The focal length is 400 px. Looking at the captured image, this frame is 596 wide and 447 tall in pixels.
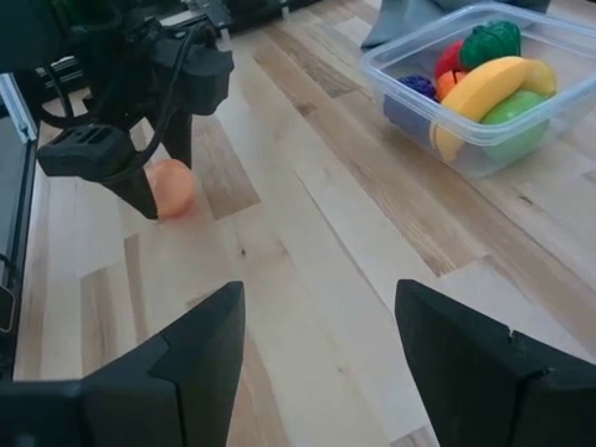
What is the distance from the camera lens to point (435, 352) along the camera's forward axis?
3.31 inches

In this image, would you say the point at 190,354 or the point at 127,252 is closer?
the point at 190,354

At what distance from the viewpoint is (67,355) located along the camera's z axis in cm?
30.1

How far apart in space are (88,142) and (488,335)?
0.855 ft

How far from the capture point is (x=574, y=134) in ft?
1.211

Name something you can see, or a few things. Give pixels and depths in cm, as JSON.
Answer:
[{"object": "yellow banana", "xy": [487, 90], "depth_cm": 32.7}]

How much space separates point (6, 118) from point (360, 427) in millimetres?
670

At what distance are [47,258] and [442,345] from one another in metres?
0.399

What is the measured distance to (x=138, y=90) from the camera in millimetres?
295

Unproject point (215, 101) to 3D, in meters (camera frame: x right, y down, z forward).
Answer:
(-0.062, -0.091, 0.299)

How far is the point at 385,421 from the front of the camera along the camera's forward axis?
23.6 centimetres

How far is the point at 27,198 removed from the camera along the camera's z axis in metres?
0.448

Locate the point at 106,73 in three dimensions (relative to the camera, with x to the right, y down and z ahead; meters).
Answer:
(-0.138, -0.107, 0.283)

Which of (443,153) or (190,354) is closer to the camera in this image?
(190,354)

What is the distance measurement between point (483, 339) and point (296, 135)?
1.272 feet

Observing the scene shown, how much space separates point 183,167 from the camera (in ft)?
1.242

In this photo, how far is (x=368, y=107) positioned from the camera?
452mm

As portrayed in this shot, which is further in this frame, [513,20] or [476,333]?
[513,20]
